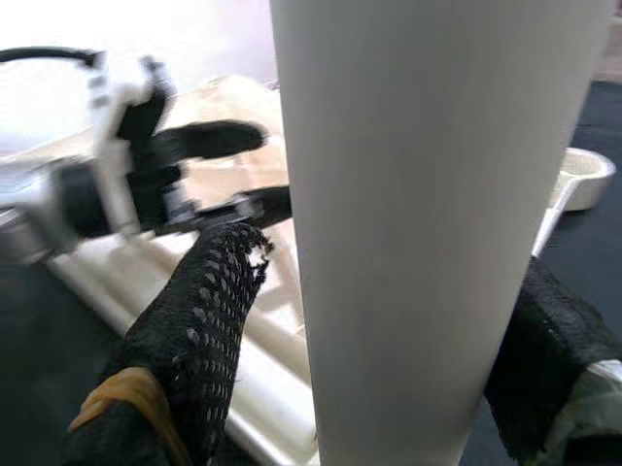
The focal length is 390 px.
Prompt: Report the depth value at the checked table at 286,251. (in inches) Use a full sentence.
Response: No checked table in view, so I can't say.

Prompt: the point at 332,344 further than 1in from cam
Yes or no?
Response: yes

Prompt: Give the pixel coordinates of a tube.
Response: 428,244

Prompt: From the camera's point of view, is the point at 343,374 more than 6in away? Yes or no?
Response: no

